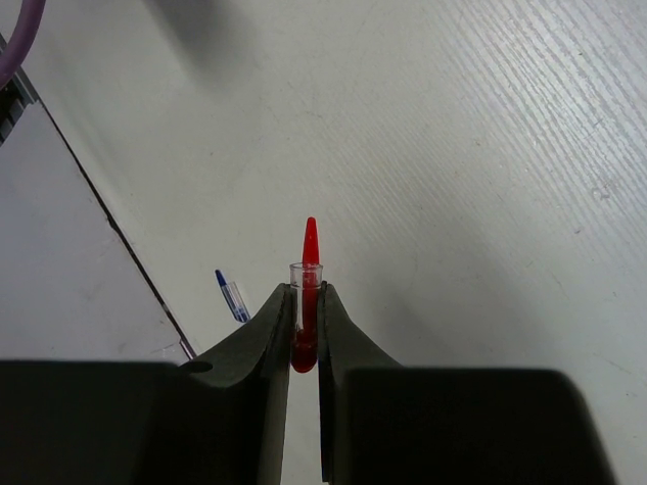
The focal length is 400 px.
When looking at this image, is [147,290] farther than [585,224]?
Yes

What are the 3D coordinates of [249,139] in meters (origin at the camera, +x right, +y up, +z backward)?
(-0.057, 0.080, -0.311)

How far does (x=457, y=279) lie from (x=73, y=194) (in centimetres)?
37.7

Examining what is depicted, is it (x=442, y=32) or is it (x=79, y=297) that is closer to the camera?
(x=442, y=32)

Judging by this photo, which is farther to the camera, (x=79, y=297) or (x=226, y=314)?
(x=79, y=297)

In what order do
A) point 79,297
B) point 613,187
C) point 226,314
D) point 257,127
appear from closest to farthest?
point 613,187
point 257,127
point 226,314
point 79,297

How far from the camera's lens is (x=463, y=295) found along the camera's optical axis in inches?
10.32

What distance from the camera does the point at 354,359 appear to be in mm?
80

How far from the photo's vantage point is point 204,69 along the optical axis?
0.318m

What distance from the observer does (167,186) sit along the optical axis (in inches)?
13.91

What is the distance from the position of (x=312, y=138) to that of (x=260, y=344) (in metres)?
0.223

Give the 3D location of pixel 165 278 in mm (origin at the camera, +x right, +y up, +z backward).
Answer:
(-148, -33, -373)

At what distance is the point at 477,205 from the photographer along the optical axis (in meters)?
0.250

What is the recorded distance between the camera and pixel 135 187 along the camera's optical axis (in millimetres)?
370

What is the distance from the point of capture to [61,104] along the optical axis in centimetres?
39.3

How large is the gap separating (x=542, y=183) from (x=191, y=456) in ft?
0.808

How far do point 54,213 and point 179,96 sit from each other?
0.208 metres

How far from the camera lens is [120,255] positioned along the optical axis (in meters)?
0.388

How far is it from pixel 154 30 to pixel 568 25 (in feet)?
0.993

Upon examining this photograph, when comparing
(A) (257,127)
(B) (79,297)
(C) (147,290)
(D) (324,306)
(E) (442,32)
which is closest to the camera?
(D) (324,306)

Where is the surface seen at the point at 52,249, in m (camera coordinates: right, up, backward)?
(-0.295, -0.008, -0.432)

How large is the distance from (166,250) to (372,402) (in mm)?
366

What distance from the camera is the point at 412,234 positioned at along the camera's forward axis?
0.270 meters
